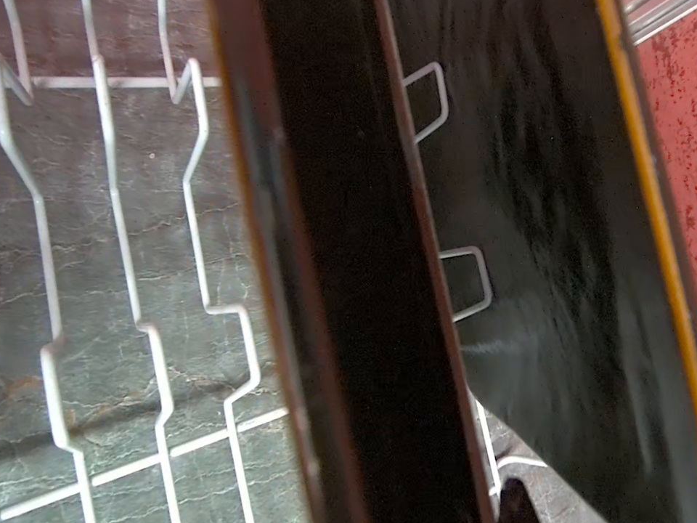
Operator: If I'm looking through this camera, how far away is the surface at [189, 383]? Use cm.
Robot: 24.7
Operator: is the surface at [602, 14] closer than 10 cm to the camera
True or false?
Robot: True.
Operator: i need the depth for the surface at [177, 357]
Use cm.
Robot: 24.7
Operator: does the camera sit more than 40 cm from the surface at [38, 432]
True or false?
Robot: False.
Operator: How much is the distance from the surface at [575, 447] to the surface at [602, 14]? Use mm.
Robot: 104
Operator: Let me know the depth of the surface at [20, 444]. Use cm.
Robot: 22.5
